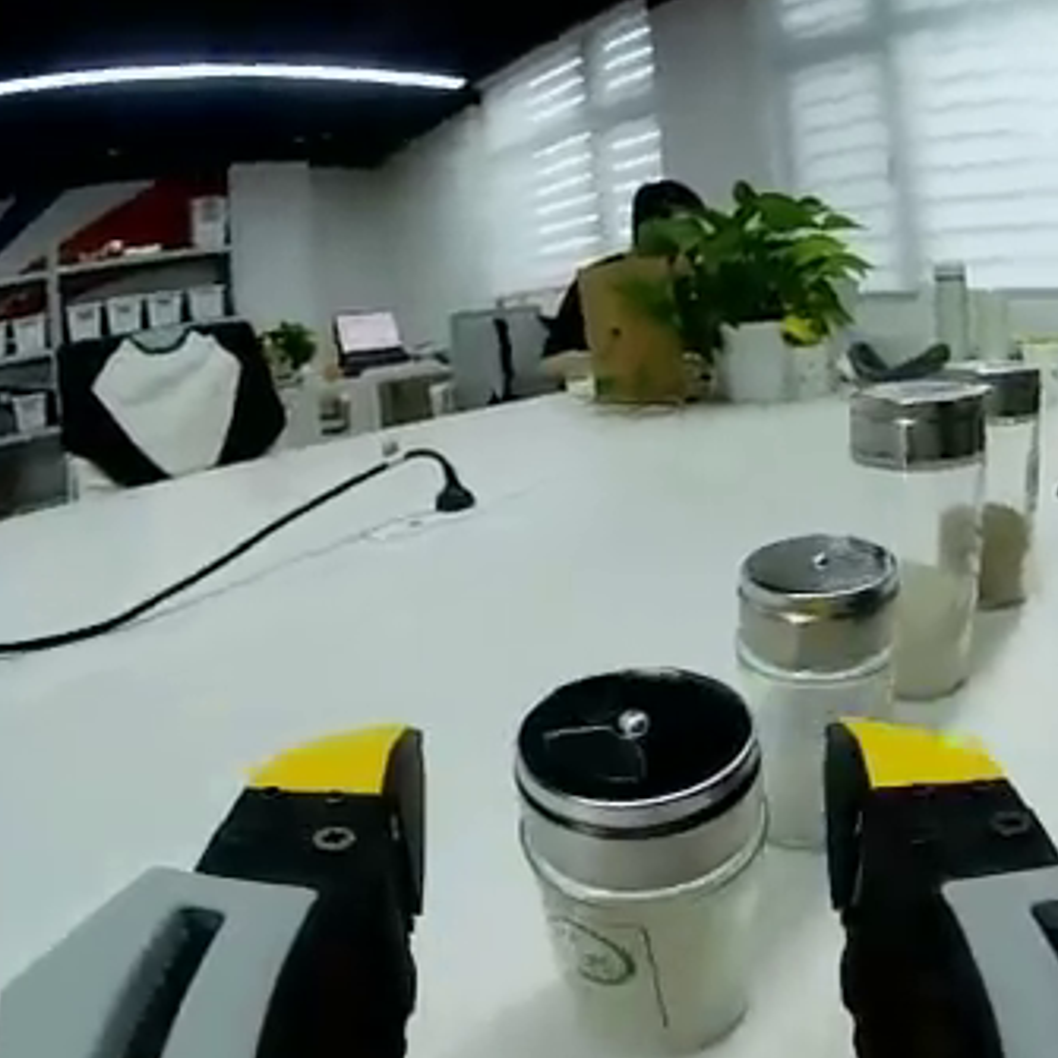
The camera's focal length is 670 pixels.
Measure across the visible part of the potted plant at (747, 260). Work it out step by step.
Physical span ≈ 30.1 cm
Opposite edges: (699, 209), (824, 343)
Apparent span = √((824 − 699)² + (343 − 209)²) = 183 px
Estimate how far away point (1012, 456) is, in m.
0.28
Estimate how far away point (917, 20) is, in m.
2.07
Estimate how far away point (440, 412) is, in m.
2.71
